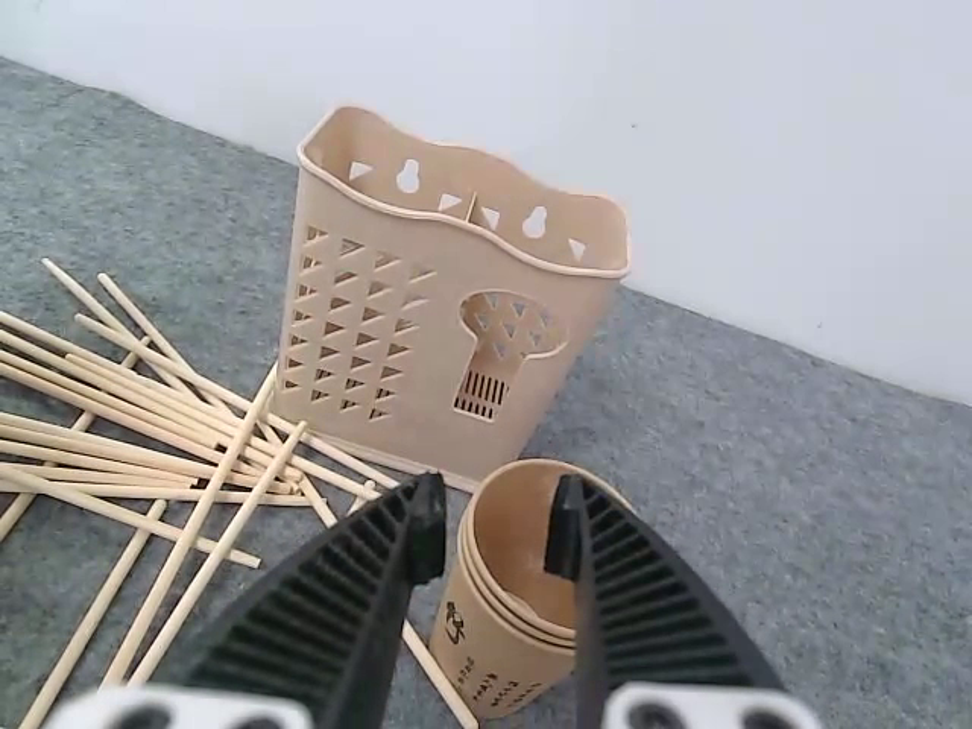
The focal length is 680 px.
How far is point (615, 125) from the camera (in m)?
0.531
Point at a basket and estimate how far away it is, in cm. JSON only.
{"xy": [450, 281], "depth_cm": 29.6}
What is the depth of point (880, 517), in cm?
48.8
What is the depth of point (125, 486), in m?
0.315
